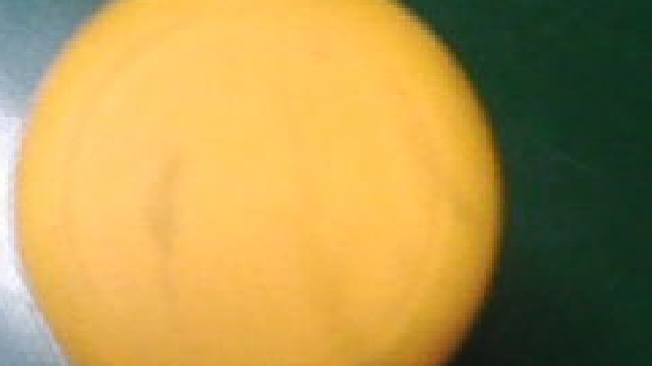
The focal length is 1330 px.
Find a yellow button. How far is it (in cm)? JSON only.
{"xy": [262, 199], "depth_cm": 10.9}
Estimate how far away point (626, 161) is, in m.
0.178
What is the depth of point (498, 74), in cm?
17.9
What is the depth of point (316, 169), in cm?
11.0
